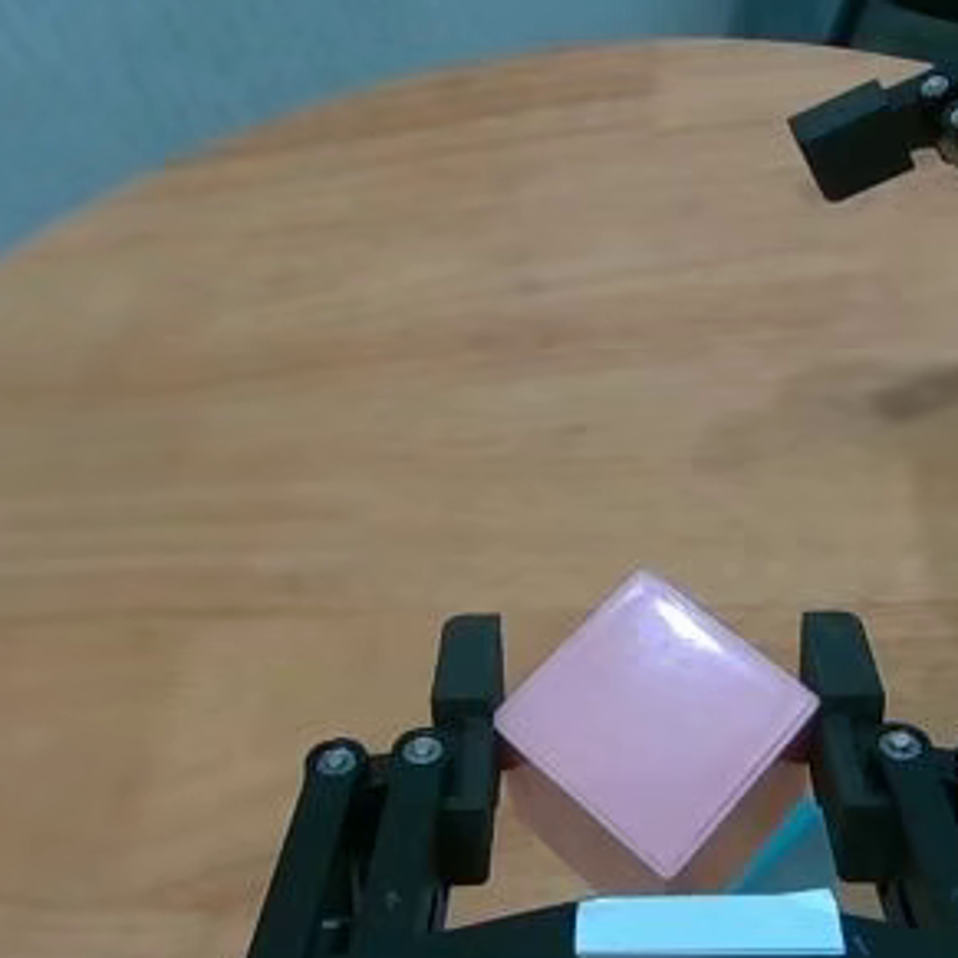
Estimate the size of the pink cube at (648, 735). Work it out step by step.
True size ≈ 3.4 cm
Opposite edges: (560, 647), (758, 845)
Size in the image = √((758 - 560)² + (845 - 647)²) = 280 px
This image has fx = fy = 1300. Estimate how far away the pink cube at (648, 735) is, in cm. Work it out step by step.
Depth = focal length · true size / size in the image = 1300 · 3.4 / 280 = 15.8 cm
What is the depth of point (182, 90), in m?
0.647
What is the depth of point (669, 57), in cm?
45.8
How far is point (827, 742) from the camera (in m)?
0.155
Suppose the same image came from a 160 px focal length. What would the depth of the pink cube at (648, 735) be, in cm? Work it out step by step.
Depth = focal length · true size / size in the image = 160 · 3.4 / 280 = 1.9 cm
